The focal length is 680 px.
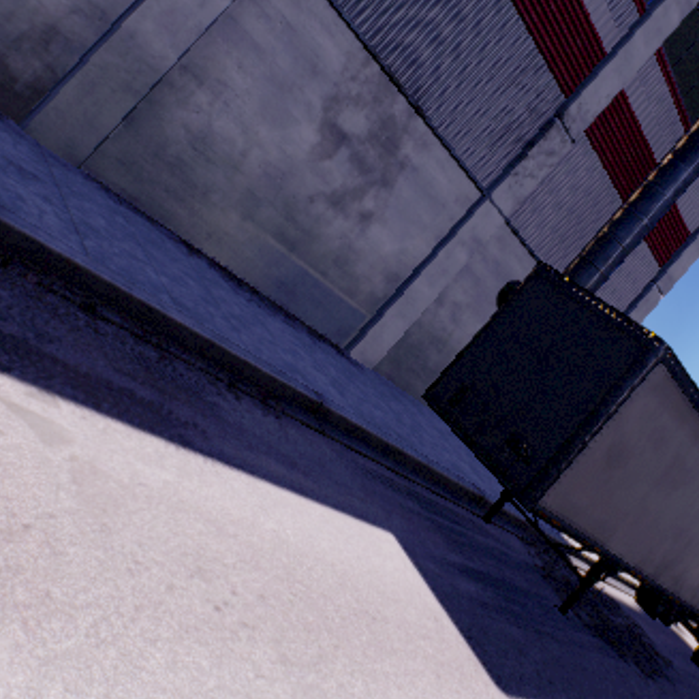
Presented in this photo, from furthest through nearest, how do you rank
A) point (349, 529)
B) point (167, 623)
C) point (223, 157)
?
point (223, 157) > point (349, 529) > point (167, 623)

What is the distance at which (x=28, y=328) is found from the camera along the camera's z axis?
6066 millimetres

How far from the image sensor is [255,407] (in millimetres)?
8707

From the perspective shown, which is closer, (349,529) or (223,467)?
(223,467)

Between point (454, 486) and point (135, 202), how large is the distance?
299 inches

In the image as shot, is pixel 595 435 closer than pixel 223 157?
Yes

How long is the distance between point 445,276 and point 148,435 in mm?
11161

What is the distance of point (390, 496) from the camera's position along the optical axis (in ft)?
32.0

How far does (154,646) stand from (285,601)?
1.50 meters

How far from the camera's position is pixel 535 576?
12.4 metres

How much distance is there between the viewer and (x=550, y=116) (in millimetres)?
15240

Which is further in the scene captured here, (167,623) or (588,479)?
(588,479)

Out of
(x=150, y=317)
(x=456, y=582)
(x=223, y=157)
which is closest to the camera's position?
(x=150, y=317)

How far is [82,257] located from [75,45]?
187 inches

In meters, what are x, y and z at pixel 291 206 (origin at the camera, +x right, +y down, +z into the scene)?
(-1.07, -2.86, 13.53)

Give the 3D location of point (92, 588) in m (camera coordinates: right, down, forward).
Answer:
(-1.33, 1.25, 4.03)

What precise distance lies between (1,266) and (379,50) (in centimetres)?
845

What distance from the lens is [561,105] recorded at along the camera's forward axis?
49.8 feet

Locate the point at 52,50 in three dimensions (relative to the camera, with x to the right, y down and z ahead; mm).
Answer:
(-4306, -4449, 10368)

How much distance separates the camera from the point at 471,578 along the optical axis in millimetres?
9333

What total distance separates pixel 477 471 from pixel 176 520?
11428mm

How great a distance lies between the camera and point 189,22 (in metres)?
10.7

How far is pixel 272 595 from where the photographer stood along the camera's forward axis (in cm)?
530
